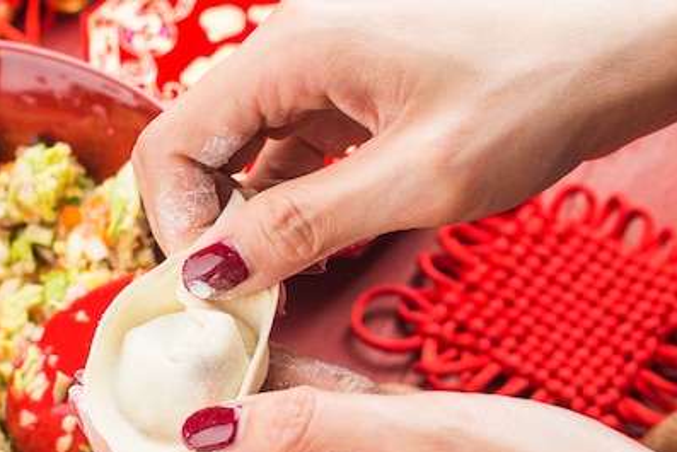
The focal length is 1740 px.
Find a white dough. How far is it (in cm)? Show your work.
Position in the image: (169, 360)
Endpoints: (101, 435), (241, 200)
Apparent size = sqrt((241 - 101)**2 + (435 - 200)**2) = 274 px
True size ~ 7.5 cm
Depth = focal length * true size / apparent size = 1740 * 7.5 / 274 = 47.6 cm
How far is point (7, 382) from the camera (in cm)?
57.2
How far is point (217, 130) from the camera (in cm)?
48.5
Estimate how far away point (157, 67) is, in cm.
69.4
